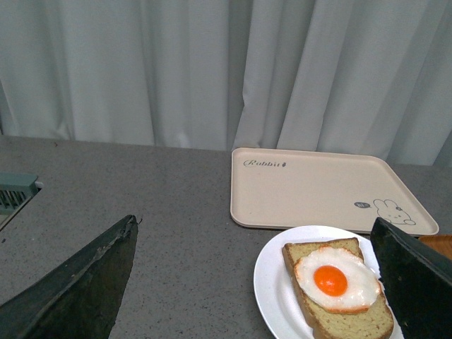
Query: How wide is the egg, so I know how far to open the claw? Use a full sentence.
Result: To grasp the egg, the gripper must open about 9.4 centimeters.
Query: Determine whether the plate or the vent-like fitting is closer to the camera. Use a full sentence.
Result: Looking at the plate and the vent-like fitting, the camera sits closer to the plate.
Query: Distance of the egg from the lens? Answer in a sentence.
Result: The camera's distance to the egg comes out to 35.1 centimeters.
